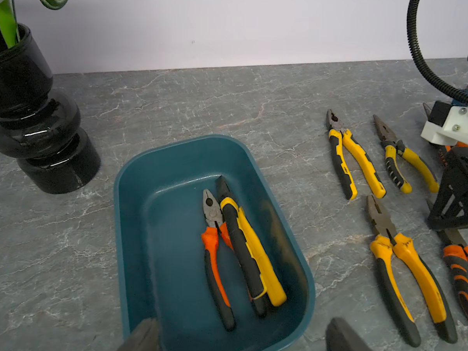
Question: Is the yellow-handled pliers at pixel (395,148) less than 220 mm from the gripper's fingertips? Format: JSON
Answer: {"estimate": false}

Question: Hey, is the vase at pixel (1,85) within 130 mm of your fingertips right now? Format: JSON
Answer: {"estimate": false}

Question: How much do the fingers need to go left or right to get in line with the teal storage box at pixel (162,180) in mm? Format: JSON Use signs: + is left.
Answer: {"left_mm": 104}

